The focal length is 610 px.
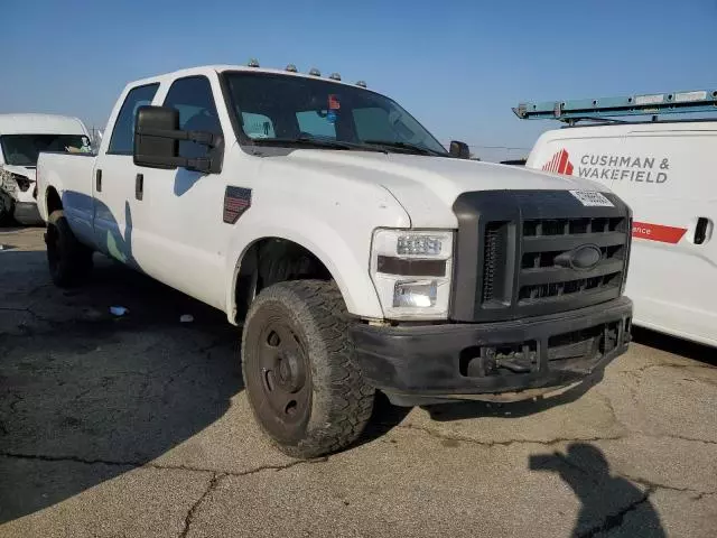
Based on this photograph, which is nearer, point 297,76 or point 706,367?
point 297,76

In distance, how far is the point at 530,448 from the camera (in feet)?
10.8

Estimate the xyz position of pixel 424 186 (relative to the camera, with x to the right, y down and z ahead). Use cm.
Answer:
(29, -37, 268)

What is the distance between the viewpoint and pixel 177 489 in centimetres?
272

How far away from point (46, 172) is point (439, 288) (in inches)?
212

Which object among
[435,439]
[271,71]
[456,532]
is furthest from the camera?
[271,71]

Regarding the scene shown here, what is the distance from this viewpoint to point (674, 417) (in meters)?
3.86

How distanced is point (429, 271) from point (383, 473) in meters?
1.11

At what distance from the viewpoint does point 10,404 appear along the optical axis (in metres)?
3.51

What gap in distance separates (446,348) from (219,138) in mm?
1923

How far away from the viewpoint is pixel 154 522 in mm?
2479

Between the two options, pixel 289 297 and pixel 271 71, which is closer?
pixel 289 297

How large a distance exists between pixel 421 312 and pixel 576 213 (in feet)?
3.08

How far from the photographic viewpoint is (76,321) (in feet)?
17.1

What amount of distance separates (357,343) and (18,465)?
1738 millimetres

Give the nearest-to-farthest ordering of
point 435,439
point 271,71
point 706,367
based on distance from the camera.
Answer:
point 435,439
point 271,71
point 706,367

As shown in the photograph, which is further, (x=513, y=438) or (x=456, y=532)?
(x=513, y=438)

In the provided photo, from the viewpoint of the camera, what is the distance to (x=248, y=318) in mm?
3244

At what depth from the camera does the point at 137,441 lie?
3.15m

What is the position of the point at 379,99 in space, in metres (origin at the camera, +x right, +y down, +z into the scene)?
(0.16, -1.28, 4.55)

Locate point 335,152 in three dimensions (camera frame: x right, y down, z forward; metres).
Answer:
(-0.13, -0.64, 3.32)

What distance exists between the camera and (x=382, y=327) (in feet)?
8.28

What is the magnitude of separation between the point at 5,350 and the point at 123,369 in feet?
3.28
